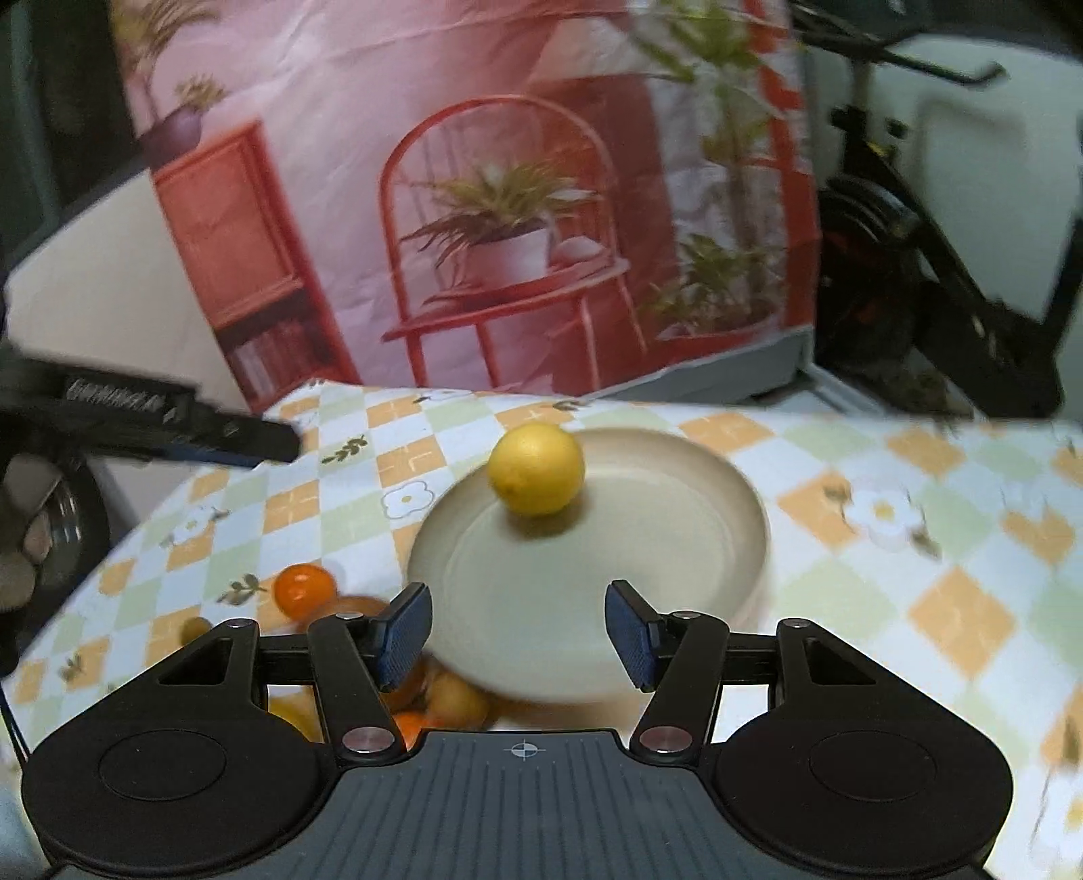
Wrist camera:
Query: If you use the plate at pixel (711, 514) as a reference, is the lemon on the left or the right in the photo?
Result: Left.
Query: Is the lemon broader than 2 centimeters? Return a boolean.
Result: True
